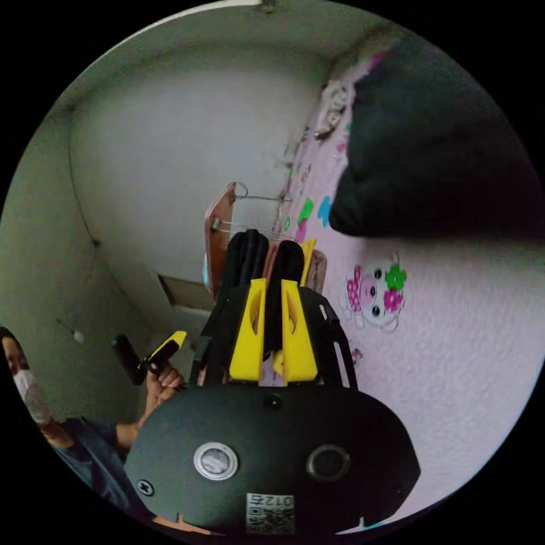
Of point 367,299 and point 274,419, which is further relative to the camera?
point 367,299

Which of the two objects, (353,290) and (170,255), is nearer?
(353,290)

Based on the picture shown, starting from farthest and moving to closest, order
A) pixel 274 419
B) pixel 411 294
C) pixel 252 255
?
pixel 252 255 → pixel 411 294 → pixel 274 419

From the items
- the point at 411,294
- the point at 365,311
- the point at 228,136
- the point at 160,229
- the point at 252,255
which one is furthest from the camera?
the point at 160,229

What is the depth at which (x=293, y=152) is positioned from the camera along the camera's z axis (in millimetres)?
904

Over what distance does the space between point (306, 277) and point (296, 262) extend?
39 millimetres

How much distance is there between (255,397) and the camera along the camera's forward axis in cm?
4.5

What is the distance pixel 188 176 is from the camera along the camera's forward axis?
99.1 cm

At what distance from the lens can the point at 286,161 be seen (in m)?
0.951

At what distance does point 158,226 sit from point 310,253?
1630mm

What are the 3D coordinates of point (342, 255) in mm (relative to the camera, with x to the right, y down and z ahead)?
(140, -44, 296)

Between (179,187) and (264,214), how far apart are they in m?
0.765

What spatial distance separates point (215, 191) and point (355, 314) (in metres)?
1.281

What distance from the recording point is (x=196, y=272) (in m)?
1.812

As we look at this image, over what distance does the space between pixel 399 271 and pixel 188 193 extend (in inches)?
56.46

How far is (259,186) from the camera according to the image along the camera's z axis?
42.93 inches

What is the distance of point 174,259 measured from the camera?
1.657 m

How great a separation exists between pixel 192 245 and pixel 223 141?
3.386ft

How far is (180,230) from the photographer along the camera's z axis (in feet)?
4.457

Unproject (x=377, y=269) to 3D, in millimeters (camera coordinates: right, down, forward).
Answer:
(152, -11, 199)

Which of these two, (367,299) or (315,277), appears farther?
(315,277)

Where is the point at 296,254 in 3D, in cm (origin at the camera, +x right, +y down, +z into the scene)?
(4.9, -4.6, 31.9)

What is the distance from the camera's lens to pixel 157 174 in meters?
0.929
